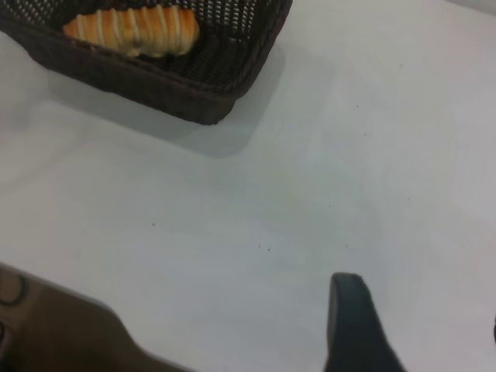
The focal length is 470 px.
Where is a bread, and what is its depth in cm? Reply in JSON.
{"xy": [131, 29], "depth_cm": 52.4}
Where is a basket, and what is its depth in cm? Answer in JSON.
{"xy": [194, 84], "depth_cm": 44.0}
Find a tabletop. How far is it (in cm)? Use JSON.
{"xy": [269, 249], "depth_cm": 46.7}
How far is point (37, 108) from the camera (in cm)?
53.3
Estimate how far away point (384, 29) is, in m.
0.646
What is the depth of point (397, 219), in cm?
49.6
